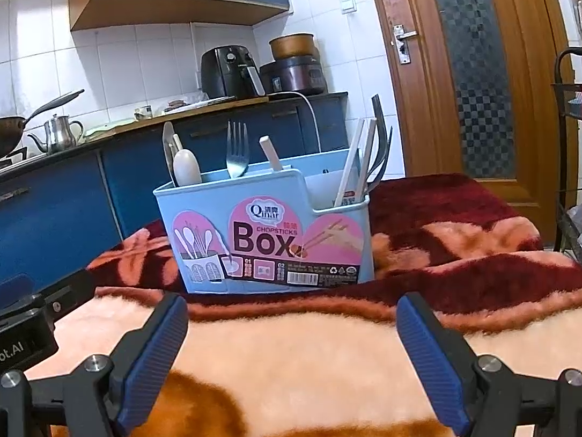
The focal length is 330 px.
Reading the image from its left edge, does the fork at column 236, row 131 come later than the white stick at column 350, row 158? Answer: no
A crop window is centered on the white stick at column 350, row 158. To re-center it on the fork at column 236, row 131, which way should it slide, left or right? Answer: left
